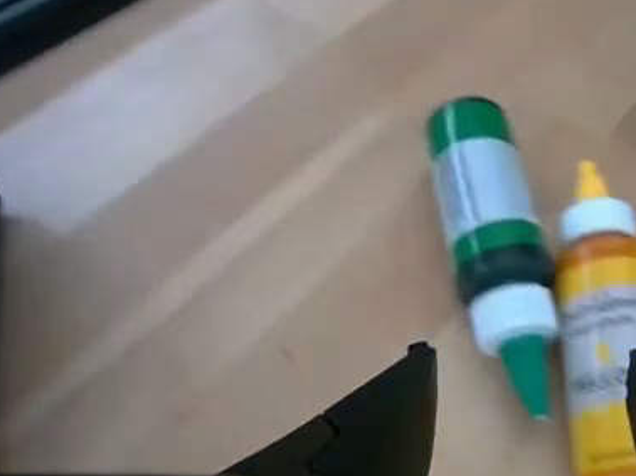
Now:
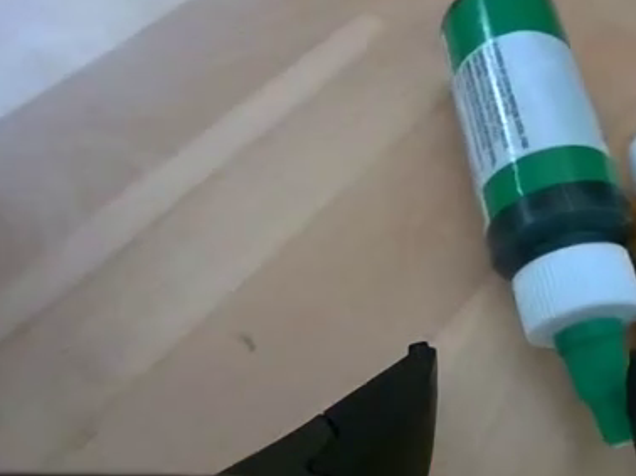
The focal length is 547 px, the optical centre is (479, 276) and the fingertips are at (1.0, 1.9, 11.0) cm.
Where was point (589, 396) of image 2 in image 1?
[522, 390]
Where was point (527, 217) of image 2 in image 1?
[480, 267]
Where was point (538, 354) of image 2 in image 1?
[492, 363]
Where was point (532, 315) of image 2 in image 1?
[483, 333]
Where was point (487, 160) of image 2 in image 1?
[452, 228]
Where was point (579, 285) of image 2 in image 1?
[513, 313]
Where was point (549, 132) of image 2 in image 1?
[496, 209]
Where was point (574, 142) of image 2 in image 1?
[514, 216]
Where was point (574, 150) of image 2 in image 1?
[513, 222]
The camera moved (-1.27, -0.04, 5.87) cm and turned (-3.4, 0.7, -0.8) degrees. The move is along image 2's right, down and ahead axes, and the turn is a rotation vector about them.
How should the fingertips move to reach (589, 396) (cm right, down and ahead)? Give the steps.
Same point in image 1: (522, 390)
Lens distortion: small
Without the rotation = (522, 390) rotated by (3.4, -0.7, 0.8) degrees = (514, 357)
Parallax in x = 514 - 589 = -75 px
Pixels from centre = 514 - 479 = 35 px
Depth = (focal length · move right - pixels from centre · move ahead) / parallax = (547 · (-1.27) - 35 · 5.87) / (-75) = (-694.69 - 205.45) / (-75) = -900.14 / (-75) = 12.0 cm
Right of the camera = (x - centre x) · depth / focal length = (589 - 479) · 12.0 / 547 = 2.4 cm
Down from the camera = (y - centre y) · depth / focal length = (396 - 276) · 12.0 / 547 = 2.6 cm
Offset = (right, down, depth) - fingertips = (2.4, 2.6, 12.0) - (1.0, 1.9, 11.0) = (1.4, 0.7, 1.0) cm
Would closing now pinch that exact spot? maybe
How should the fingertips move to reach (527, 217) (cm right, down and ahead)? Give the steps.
Same point in image 1: (480, 267)
Lens distortion: small
Without the rotation = (480, 267) rotated by (3.4, -0.7, 0.8) degrees = (474, 234)
Parallax in x = 474 - 527 = -53 px
Pixels from centre = 474 - 479 = -5 px
Depth = (focal length · move right - pixels from centre · move ahead) / parallax = (547 · (-1.27) - (-5) · 5.87) / (-53) = (-694.69 - (-29.35)) / (-53) = -665.34 / (-53) = 12.6 cm
Right of the camera = (x - centre x) · depth / focal length = (527 - 479) · 12.6 / 547 = 1.1 cm
Down from the camera = (y - centre y) · depth / focal length = (217 - 276) · 12.6 / 547 = -1.4 cm
Offset = (right, down, depth) - fingertips = (1.1, -1.4, 12.6) - (1.0, 1.9, 11.0) = (0.1, -3.3, 1.6) cm
Would closing now pinch that exact spot? no
